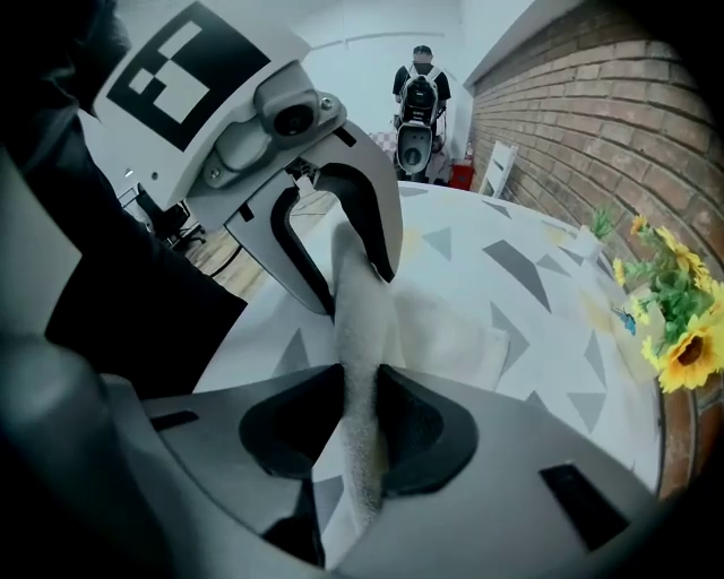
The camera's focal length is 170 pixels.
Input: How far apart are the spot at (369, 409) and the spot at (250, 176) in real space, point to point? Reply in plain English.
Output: I get 15.4 cm.
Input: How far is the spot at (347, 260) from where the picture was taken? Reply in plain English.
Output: 13.5 cm, roughly.
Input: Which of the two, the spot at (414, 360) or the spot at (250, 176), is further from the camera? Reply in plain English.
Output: The spot at (414, 360) is further.
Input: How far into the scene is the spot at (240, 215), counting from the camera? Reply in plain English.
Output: Looks like 8.0 cm.
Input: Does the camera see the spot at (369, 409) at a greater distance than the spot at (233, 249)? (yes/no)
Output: No.
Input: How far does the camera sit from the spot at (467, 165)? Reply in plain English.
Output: Around 134.3 cm.
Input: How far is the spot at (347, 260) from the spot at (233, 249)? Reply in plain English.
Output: roughly 206.7 cm
